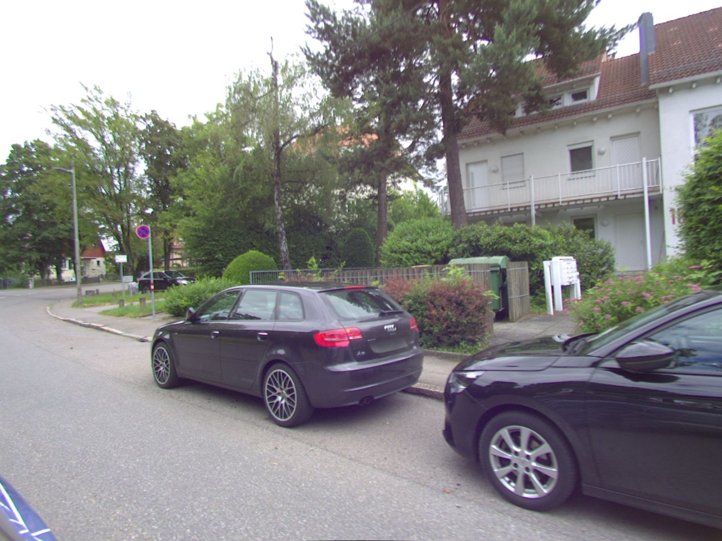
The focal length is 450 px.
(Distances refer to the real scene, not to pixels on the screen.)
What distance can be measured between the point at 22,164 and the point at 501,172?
54.8 metres

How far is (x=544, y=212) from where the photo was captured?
18170 mm

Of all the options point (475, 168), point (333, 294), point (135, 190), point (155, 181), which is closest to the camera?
point (333, 294)

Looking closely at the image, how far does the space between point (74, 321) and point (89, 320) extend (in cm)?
127

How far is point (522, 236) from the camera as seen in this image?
1138 cm

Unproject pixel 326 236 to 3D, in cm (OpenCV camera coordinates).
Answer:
(-199, -192, 2604)

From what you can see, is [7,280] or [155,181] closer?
[155,181]

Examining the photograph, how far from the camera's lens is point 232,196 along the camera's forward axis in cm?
1927

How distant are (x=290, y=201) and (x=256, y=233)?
318cm

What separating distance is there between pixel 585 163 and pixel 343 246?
13.9 m

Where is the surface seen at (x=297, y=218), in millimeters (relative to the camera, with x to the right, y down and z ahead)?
(-3362, -2671, 23727)

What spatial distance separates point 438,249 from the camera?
12551 millimetres

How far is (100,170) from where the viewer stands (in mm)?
35598

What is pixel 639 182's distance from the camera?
16.5 m

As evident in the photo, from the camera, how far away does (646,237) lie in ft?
54.0

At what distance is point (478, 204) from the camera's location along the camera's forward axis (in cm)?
1803

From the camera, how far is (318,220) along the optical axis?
2596 cm

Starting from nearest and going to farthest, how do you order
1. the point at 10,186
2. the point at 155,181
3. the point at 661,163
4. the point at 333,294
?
the point at 333,294 < the point at 661,163 < the point at 155,181 < the point at 10,186

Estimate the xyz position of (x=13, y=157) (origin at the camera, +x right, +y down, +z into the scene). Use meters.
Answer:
(-39.54, -12.57, 51.27)

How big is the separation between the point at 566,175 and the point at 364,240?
33.6ft

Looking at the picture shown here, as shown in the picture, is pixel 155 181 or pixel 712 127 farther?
pixel 155 181

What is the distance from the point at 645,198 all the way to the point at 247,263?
13879 millimetres

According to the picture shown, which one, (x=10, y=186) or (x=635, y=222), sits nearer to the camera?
(x=635, y=222)
